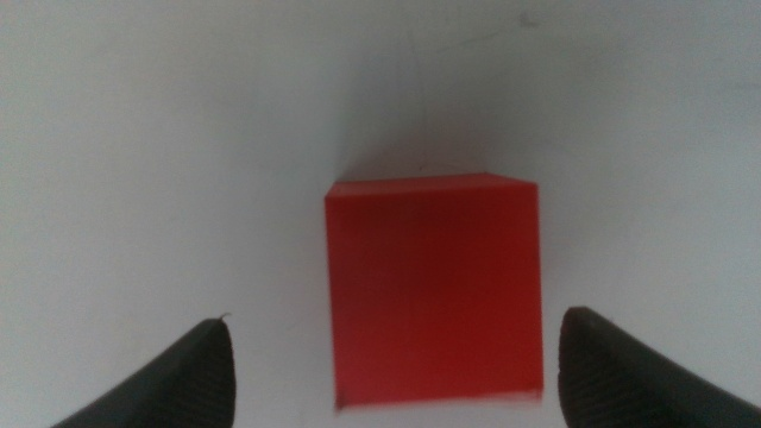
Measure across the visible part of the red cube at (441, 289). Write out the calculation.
Physical size: about 4.9 cm
Edges: (331, 295), (540, 285)
Apparent size = sqrt((540 - 331)^2 + (295 - 285)^2) = 209 px
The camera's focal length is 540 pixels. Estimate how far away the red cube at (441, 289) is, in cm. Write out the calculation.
Distance from the camera = focal length * physical size / apparent size = 540 * 4.9 / 209 = 12.7 cm
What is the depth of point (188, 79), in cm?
16.1
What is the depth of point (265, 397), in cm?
17.7
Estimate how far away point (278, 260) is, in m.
0.17
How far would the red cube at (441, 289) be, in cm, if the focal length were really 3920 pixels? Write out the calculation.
Distance from the camera = focal length * physical size / apparent size = 3920 * 4.9 / 209 = 91.9 cm
